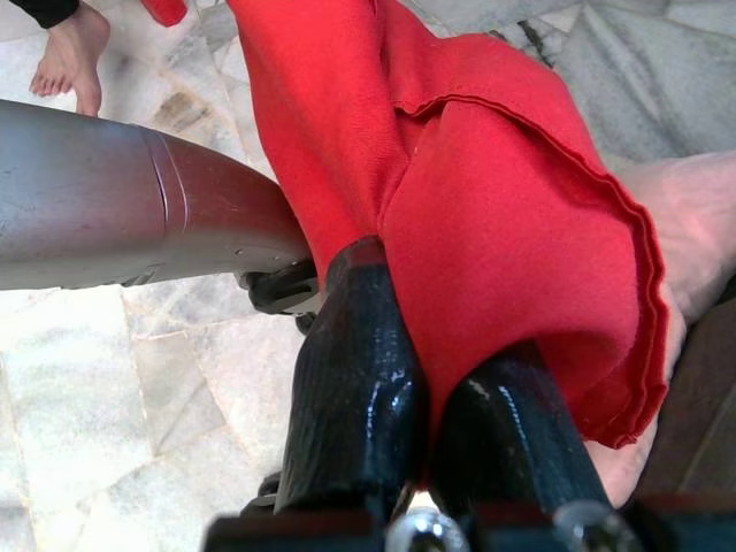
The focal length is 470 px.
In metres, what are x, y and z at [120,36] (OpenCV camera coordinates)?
(-0.561, -0.531, 1.055)

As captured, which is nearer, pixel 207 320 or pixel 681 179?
pixel 681 179

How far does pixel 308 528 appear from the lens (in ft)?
0.17

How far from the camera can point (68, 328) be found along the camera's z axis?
89.8 cm

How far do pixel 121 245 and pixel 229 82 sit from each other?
81.6 cm

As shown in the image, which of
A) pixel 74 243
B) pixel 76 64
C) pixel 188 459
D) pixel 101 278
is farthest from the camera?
pixel 76 64

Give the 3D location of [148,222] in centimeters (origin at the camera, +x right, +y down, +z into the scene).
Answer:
(-12.0, -2.6, 25.5)

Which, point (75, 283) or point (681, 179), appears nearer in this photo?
point (75, 283)

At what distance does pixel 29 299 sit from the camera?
0.93m

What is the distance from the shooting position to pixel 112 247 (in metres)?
0.24

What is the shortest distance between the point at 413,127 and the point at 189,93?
101.0 centimetres

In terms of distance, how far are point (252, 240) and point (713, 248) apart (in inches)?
17.46

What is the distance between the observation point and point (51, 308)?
918 millimetres

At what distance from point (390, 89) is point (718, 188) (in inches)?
19.45

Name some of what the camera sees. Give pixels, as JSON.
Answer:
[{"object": "red cover", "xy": [495, 207]}]

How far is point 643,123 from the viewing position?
81.3cm

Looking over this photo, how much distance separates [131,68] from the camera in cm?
102.1

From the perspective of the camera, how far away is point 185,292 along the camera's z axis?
870 millimetres
